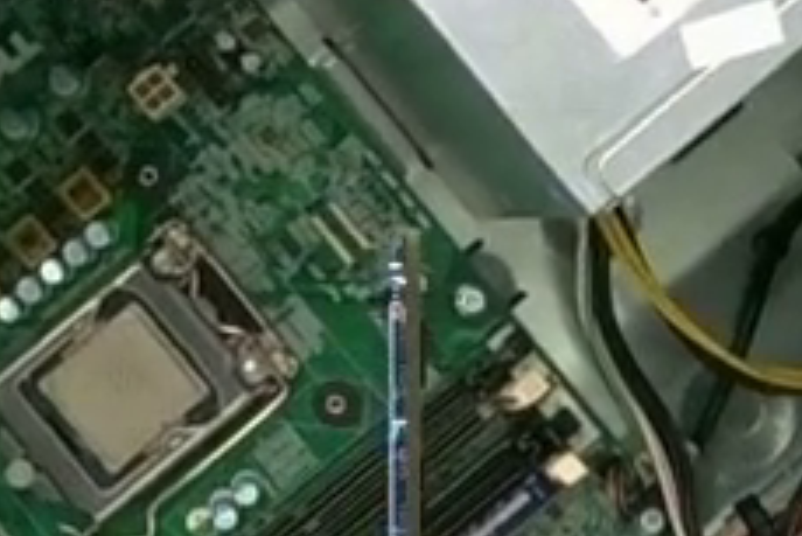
open gripper how much for the CPU socket (inches)? Digits only.
Answer:
2.6
